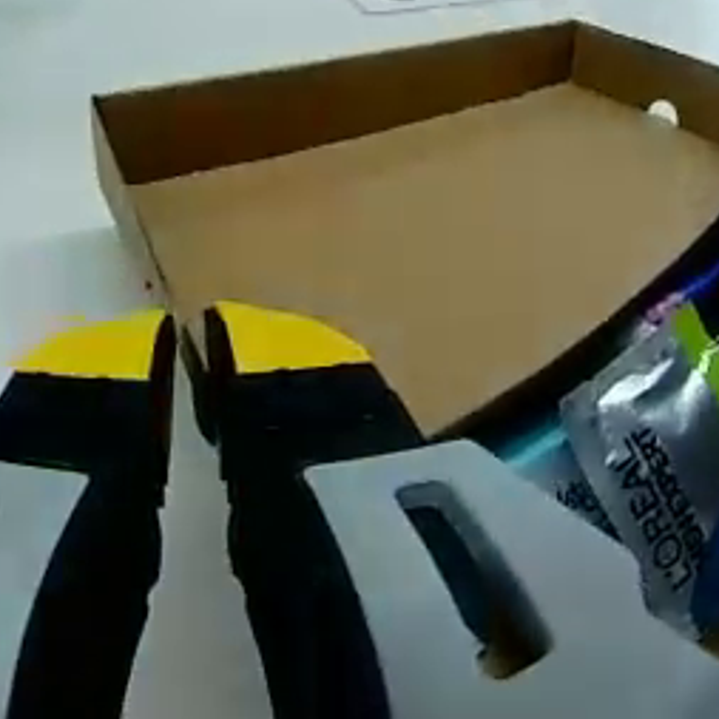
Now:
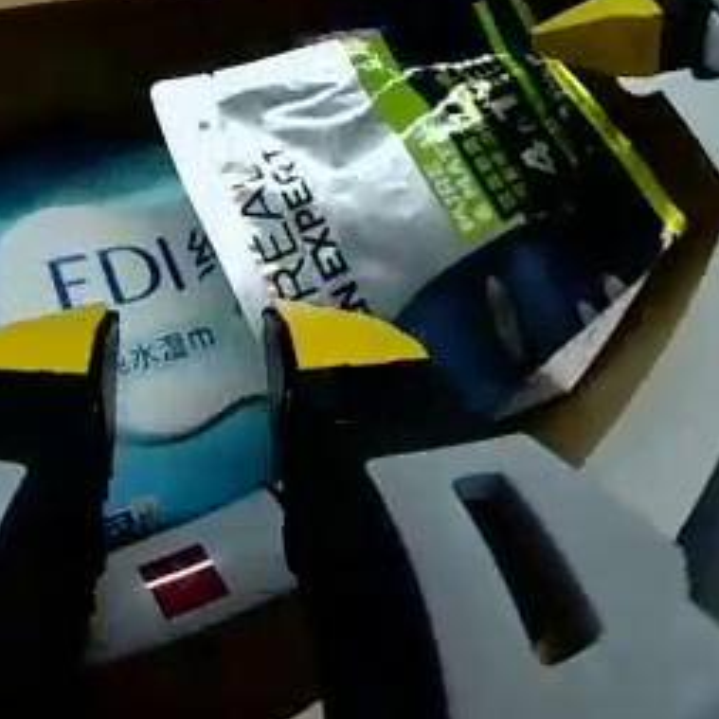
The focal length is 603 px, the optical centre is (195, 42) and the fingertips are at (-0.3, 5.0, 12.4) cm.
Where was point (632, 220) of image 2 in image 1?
out of view
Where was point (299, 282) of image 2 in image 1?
[659, 523]
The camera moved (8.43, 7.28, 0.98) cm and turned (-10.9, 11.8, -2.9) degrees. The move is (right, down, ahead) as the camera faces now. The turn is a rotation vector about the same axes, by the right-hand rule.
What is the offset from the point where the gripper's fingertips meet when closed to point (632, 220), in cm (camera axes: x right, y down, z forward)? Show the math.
Same point in image 1: out of view, so can't triangulate
Depth ~ 15.9 cm
Right of the camera ~ 14.9 cm
Down from the camera ~ 6.1 cm
Offset = (right, down, depth) - fingertips = (14.9, 6.1, 15.9) - (-0.3, 5.0, 12.4) = (15.2, 1.1, 3.5) cm
Between the fingers? no
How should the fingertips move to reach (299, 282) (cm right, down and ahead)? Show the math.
Same point in image 1: (659, 523)
Lens distortion: too large to triangulate
Depth ~ 13.5 cm
Right of the camera ~ 2.5 cm
Down from the camera ~ 5.8 cm
Offset = (right, down, depth) - fingertips = (2.5, 5.8, 13.5) - (-0.3, 5.0, 12.4) = (2.8, 0.8, 1.1) cm
Between the fingers? maybe
